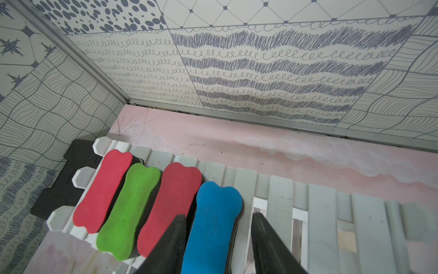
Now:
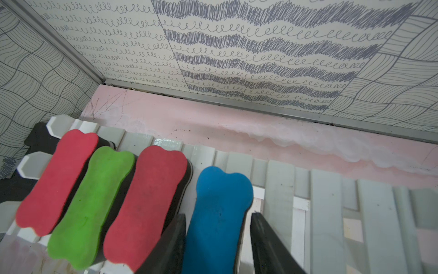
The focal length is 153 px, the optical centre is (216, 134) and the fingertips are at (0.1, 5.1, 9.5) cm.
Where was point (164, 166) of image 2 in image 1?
[183, 179]
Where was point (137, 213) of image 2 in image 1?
[163, 218]
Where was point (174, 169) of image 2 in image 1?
[192, 182]
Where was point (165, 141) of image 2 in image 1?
[183, 158]
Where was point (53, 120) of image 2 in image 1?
[97, 141]
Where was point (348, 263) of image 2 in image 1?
[341, 269]
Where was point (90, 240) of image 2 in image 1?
[127, 238]
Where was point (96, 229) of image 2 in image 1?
[131, 229]
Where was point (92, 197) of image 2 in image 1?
[128, 204]
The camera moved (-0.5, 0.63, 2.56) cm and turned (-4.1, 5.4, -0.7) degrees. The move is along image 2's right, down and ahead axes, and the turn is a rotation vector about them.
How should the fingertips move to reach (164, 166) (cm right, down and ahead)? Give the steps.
Match in image 1: (183, 179)
Lens distortion: small
Without the rotation = (183, 179) rotated by (4.1, -5.4, 0.7) degrees = (168, 168)
Parallax in x = 168 - 164 = 4 px, too small to triangulate
Estimated depth: about 11.1 cm
Right of the camera = (x - centre x) * depth / focal length = (164 - 216) * 11.1 / 153 = -3.8 cm
Down from the camera = (y - centre y) * depth / focal length = (166 - 134) * 11.1 / 153 = 2.3 cm
Offset = (right, down, depth) - fingertips = (-3.8, 2.3, 11.1) - (0.1, 5.1, 9.5) = (-3.9, -2.8, 1.6) cm
Would closing now pinch that exact spot? no
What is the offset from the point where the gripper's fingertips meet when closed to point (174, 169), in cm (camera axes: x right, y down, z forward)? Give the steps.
Match in image 1: (192, 182)
Lens distortion: small
Without the rotation = (192, 182) rotated by (4.1, -5.4, 0.7) degrees = (177, 171)
Parallax in x = 177 - 174 = 3 px, too small to triangulate
Estimated depth: about 10.9 cm
Right of the camera = (x - centre x) * depth / focal length = (174 - 216) * 10.9 / 153 = -3.0 cm
Down from the camera = (y - centre y) * depth / focal length = (169 - 134) * 10.9 / 153 = 2.5 cm
Offset = (right, down, depth) - fingertips = (-3.0, 2.5, 10.9) - (0.1, 5.1, 9.5) = (-3.1, -2.6, 1.4) cm
Would closing now pinch that exact spot? no
